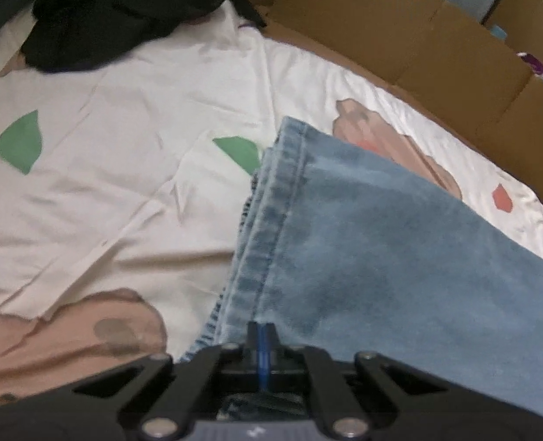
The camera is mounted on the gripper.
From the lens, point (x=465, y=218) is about 29.7 centimetres away.
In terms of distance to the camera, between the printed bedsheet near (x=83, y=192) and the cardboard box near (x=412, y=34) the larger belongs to the cardboard box.
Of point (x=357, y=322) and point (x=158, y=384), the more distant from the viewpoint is point (x=357, y=322).
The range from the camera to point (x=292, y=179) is 20.5 centimetres.
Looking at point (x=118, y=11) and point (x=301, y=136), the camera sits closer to point (x=301, y=136).
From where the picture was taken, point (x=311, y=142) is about 24.1 centimetres away.
